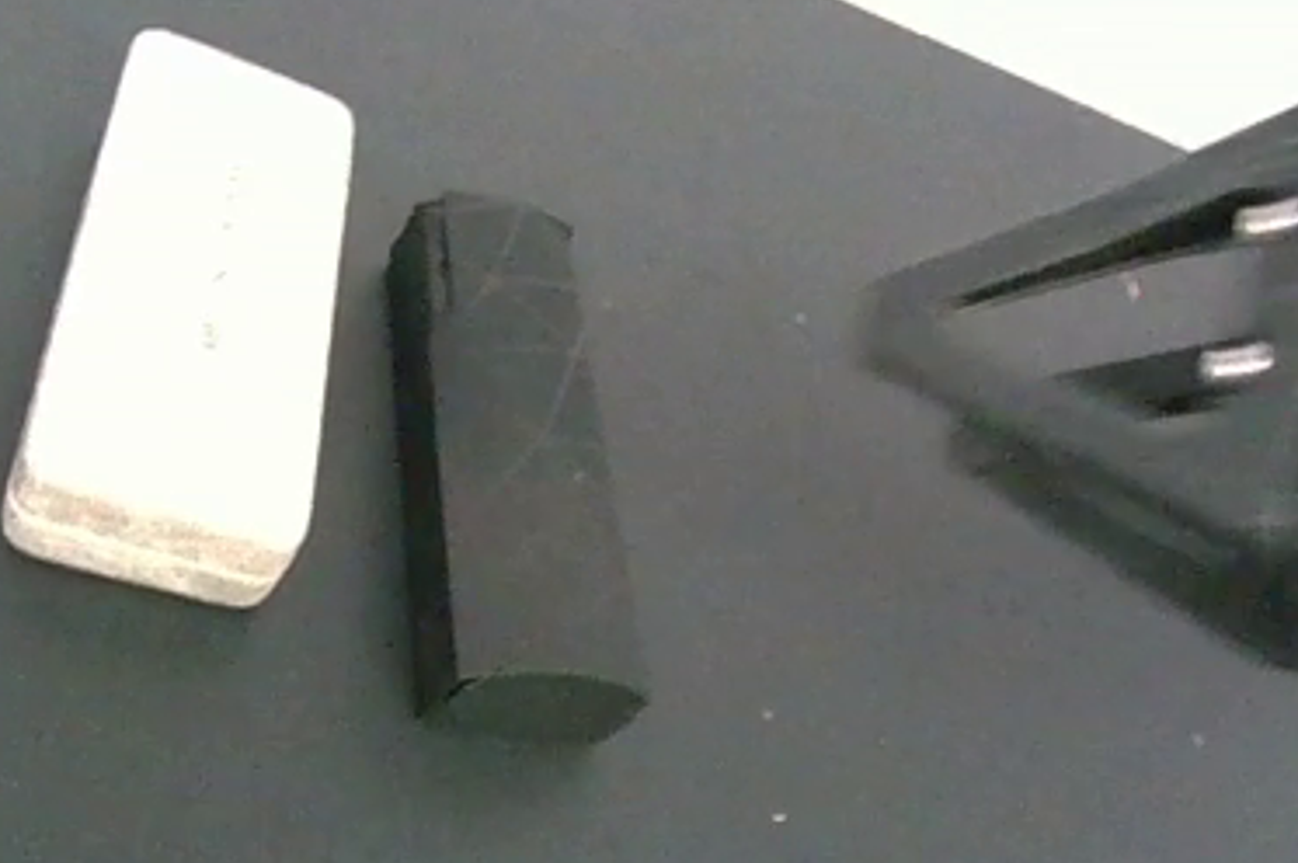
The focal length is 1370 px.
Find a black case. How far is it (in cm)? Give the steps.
Location: (513, 468)
Edges: (401, 480), (605, 463)
Size in the image = sqrt((605 - 401)**2 + (480 - 463)**2) = 205 px
True size ~ 5.6 cm
Depth = focal length * true size / size in the image = 1370 * 5.6 / 205 = 37.4 cm
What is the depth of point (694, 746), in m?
0.380
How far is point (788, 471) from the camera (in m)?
0.455
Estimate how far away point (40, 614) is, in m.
0.315
